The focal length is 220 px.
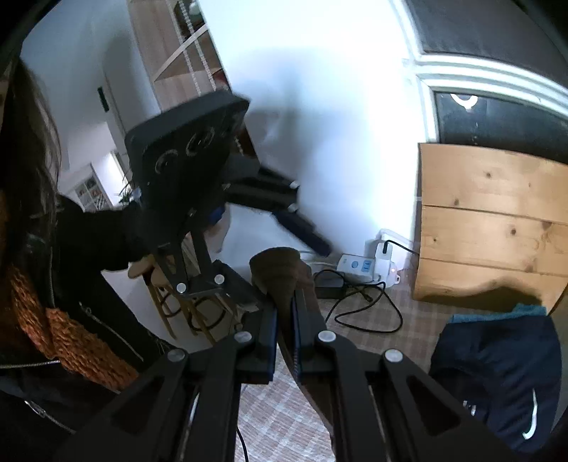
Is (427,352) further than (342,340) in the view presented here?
Yes

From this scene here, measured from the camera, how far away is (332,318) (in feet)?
1.16

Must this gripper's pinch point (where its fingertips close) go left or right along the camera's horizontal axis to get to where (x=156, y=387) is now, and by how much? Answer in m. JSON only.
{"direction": "left", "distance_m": 0.043}

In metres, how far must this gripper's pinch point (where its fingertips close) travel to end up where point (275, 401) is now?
0.25

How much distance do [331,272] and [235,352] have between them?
1.220 ft

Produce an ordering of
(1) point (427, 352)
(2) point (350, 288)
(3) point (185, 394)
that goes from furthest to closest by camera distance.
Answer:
(2) point (350, 288) > (1) point (427, 352) > (3) point (185, 394)

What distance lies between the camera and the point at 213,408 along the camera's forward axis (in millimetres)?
43

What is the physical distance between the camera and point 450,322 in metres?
0.24

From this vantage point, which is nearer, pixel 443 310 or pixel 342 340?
pixel 342 340

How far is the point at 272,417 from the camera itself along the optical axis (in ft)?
0.80

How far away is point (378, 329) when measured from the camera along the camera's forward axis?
0.30 meters

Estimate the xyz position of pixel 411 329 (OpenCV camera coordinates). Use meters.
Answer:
(0.204, 0.144, 0.279)

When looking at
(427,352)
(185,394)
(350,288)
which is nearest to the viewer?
(185,394)

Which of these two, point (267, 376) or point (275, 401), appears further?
point (275, 401)

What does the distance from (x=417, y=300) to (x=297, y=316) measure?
323 millimetres

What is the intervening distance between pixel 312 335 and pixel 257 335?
0.87 inches

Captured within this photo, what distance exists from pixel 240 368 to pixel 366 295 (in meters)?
0.35

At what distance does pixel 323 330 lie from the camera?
8.4 centimetres

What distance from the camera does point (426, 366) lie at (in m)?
0.22

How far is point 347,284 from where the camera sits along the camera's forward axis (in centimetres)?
39.4

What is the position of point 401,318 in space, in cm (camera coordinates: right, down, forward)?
(19.4, 13.1, 30.3)

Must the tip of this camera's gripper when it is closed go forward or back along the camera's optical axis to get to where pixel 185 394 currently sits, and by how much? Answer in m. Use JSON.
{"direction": "back", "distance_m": 0.075}

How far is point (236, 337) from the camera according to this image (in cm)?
7.7

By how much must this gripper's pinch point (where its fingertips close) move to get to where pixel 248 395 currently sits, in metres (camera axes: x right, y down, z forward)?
(-0.057, 0.216, 0.153)

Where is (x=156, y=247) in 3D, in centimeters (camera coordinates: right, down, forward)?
(-9.3, 0.7, 14.1)

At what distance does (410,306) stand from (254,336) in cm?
33.3

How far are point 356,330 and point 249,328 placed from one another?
0.29 m
